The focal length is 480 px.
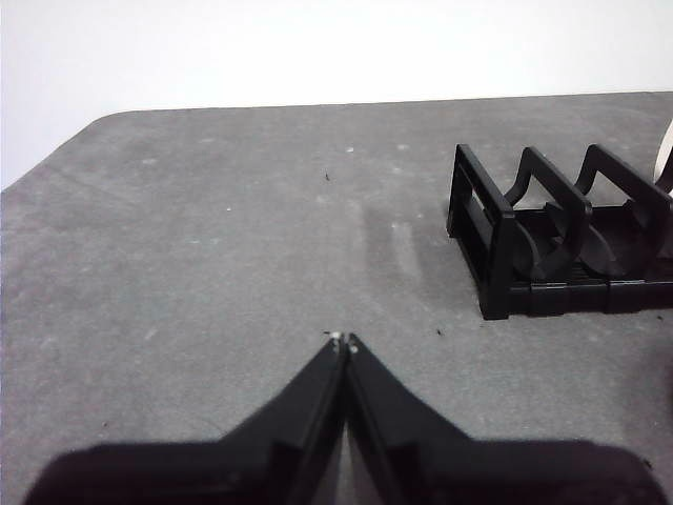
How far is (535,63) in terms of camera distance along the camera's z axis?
0.743 m

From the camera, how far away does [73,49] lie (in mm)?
690

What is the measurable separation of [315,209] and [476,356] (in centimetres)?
21.8

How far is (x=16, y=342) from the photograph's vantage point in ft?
1.007

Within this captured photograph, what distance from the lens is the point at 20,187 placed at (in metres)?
0.508

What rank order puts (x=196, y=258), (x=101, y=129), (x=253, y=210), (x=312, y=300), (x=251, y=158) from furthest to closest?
(x=101, y=129) → (x=251, y=158) → (x=253, y=210) → (x=196, y=258) → (x=312, y=300)

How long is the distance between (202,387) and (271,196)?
0.243 m

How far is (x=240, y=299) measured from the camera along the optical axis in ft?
1.111

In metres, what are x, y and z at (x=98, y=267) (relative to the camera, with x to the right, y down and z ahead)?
(-0.193, 0.011, 0.376)

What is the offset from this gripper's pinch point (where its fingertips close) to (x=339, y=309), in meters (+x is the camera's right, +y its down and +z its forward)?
(-0.003, 0.012, 0.195)

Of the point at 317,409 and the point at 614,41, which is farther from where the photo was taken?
the point at 614,41

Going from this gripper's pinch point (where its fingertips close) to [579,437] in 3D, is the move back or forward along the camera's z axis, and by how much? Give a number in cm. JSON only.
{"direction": "forward", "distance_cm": 11.0}

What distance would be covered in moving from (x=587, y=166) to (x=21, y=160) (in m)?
0.804

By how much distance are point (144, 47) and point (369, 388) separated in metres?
0.742

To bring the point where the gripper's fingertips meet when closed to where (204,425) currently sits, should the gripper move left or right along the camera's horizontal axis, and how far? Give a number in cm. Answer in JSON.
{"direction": "left", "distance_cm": 7.3}

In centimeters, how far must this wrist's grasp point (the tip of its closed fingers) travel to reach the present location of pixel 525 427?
16.1

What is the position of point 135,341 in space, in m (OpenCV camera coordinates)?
(-0.133, 0.056, 0.305)

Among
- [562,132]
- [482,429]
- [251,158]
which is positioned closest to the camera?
[482,429]

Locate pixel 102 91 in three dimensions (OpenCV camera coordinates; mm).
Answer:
(-364, -244, 722)

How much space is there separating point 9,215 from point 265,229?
0.252 metres

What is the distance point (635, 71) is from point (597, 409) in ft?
2.312

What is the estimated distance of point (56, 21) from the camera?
0.670 meters

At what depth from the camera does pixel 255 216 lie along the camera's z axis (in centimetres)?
44.2

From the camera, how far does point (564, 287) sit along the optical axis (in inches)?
12.22

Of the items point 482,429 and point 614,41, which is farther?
point 614,41

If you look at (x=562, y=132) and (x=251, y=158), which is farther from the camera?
(x=562, y=132)

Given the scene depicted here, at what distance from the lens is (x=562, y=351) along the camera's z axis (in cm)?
29.2
